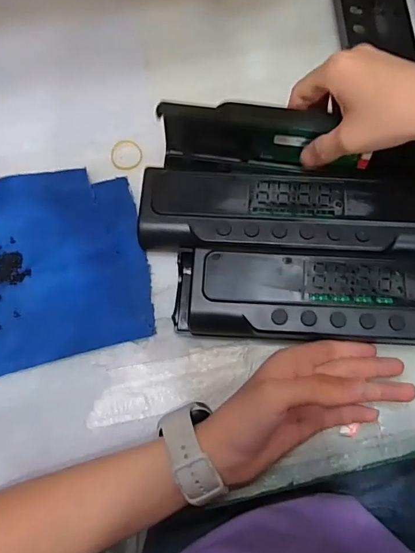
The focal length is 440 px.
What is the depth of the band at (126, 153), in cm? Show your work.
Edges: (110, 156), (143, 156)
True span ≈ 3.0 cm
Span in the image = 143 - 110 = 33 px
Depth = focal length · true span / span in the image = 440 · 3.0 / 33 = 40.0 cm
